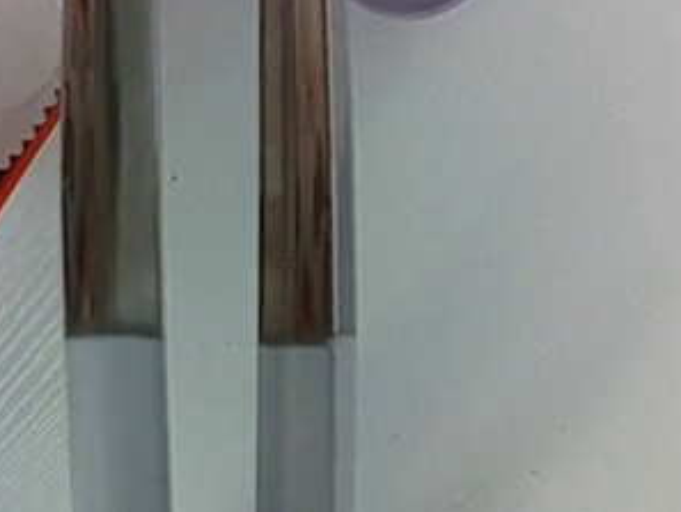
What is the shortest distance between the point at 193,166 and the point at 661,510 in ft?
1.04

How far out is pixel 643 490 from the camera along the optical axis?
0.38 meters

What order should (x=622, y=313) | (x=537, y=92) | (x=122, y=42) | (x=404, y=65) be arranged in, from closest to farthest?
(x=122, y=42), (x=404, y=65), (x=537, y=92), (x=622, y=313)

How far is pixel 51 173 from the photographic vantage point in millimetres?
222

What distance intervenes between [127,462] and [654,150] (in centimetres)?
29.2

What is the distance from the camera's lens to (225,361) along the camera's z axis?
26.5 centimetres

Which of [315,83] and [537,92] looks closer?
[315,83]

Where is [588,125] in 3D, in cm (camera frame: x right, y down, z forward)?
(9.4, -4.8, 28.6)

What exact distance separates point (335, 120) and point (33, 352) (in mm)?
208

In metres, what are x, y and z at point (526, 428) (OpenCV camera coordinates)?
(0.081, 0.073, 0.329)

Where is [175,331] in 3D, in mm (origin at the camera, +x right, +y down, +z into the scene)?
(-54, 25, 255)

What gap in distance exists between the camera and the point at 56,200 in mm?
226

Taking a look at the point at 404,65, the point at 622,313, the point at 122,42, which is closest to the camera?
the point at 122,42

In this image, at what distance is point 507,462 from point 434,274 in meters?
0.10

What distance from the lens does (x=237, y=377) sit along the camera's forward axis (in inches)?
10.60

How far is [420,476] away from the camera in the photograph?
31.7 cm

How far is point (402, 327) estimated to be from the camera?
286mm

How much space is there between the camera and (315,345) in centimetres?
6.1

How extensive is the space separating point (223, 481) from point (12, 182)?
0.15 metres

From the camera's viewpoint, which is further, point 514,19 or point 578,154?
point 578,154

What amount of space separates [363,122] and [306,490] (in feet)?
0.66

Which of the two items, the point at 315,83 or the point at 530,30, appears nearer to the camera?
the point at 315,83

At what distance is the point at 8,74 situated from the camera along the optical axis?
0.19 meters
